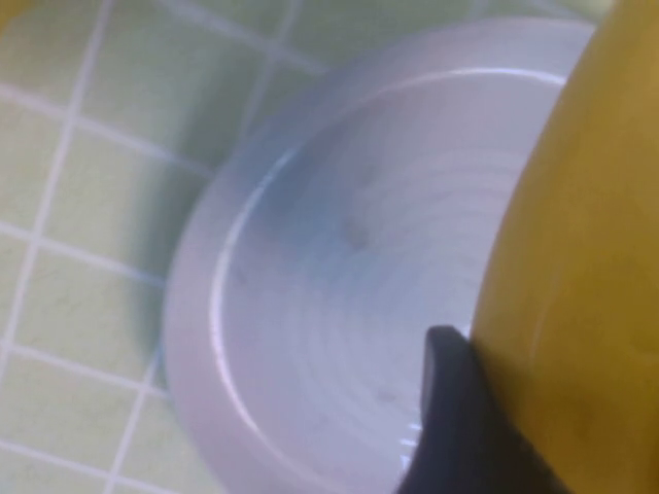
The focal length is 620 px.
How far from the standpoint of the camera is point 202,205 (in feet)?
0.661

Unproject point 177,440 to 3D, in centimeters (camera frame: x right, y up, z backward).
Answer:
(-5.7, -6.8, -23.7)

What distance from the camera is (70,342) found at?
21.9 cm

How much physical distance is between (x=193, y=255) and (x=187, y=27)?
71 mm

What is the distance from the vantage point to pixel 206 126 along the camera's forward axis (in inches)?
7.61

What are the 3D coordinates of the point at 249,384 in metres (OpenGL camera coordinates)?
(-0.028, -0.045, -0.227)

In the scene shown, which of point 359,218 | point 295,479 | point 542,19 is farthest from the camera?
point 295,479

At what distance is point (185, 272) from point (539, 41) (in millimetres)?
133

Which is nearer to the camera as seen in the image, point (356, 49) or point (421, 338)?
point (356, 49)

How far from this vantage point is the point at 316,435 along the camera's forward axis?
242 mm

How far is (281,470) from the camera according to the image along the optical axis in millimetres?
241

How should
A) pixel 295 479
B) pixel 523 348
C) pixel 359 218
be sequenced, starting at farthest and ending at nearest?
pixel 295 479
pixel 359 218
pixel 523 348

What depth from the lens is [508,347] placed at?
0.100m

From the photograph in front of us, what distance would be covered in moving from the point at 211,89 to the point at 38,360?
11.4 cm

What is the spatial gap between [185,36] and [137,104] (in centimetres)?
2.5

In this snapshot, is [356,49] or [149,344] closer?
[356,49]

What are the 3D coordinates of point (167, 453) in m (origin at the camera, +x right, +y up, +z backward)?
(-0.061, -0.073, -0.239)

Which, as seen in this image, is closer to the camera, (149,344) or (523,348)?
(523,348)

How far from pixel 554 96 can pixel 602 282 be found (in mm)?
124

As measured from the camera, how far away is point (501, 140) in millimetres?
204

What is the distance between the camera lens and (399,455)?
9.77 inches

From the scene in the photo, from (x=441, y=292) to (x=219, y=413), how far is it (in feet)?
0.300

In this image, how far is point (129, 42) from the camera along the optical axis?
18.2 cm
